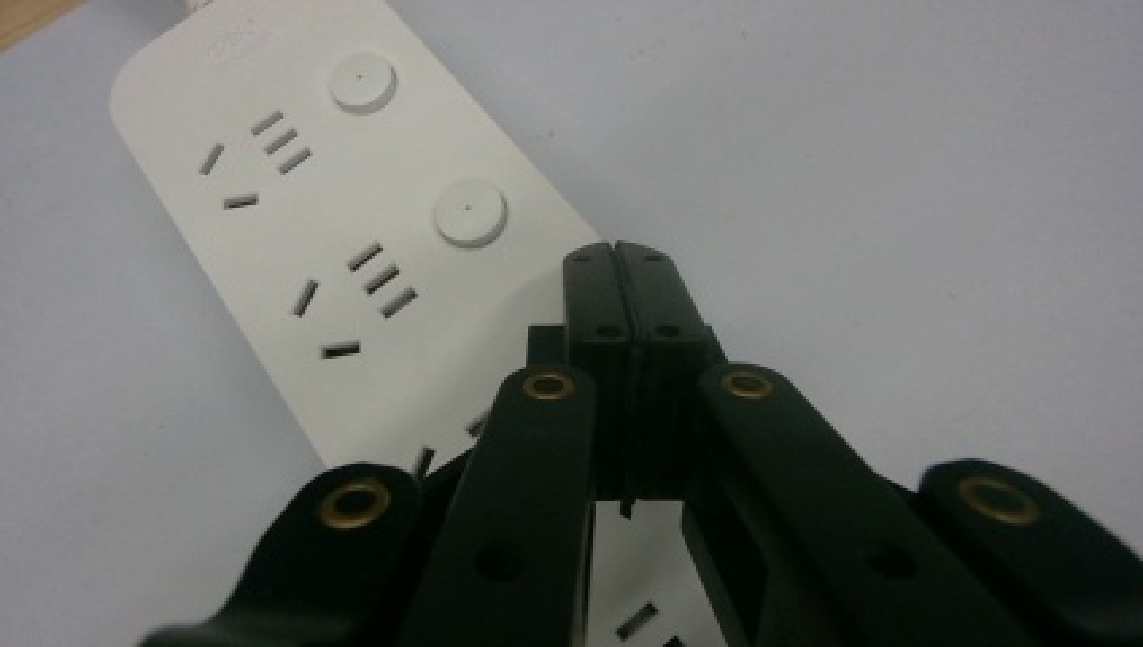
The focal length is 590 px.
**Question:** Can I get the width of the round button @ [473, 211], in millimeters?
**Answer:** 14 millimeters

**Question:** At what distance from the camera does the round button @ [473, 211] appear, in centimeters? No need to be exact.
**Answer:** 12 centimeters

